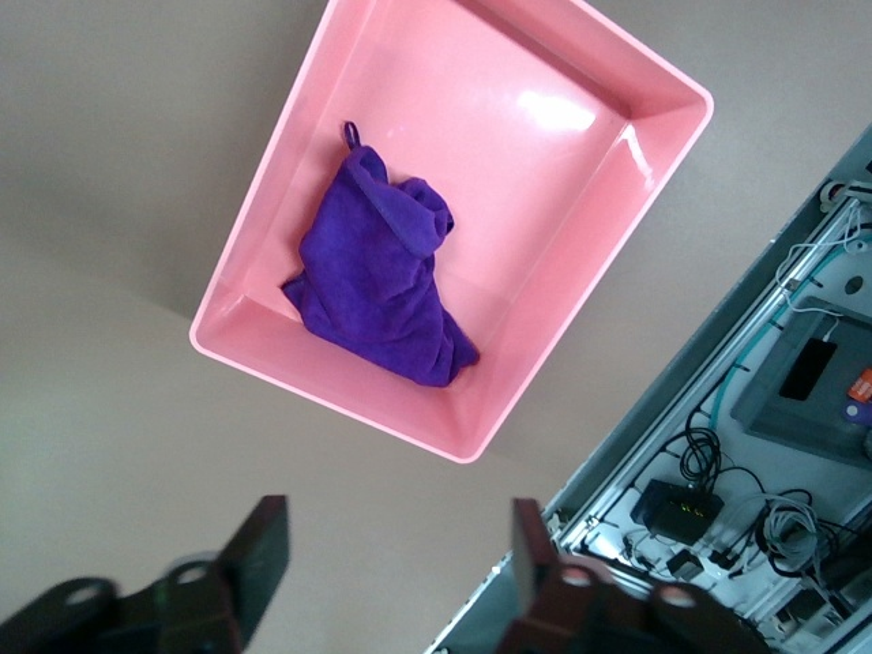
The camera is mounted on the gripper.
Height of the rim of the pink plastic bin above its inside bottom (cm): 9.8 cm
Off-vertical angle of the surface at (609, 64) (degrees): 4 deg
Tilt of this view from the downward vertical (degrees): 23 deg
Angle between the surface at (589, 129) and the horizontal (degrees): 1 deg
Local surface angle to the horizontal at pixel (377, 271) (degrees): 35 deg
